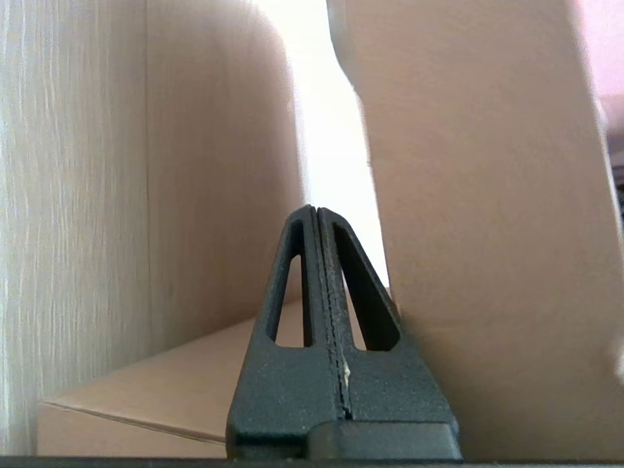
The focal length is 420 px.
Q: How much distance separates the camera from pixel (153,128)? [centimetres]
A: 22.8 cm, roughly.
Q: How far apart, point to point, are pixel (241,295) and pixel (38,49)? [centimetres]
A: approx 18.1 cm
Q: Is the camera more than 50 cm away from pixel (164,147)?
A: no
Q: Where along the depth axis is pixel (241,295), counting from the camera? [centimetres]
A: Roughly 28.8 cm from the viewpoint.
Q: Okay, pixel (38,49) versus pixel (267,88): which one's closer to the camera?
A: The nearer one is pixel (38,49).
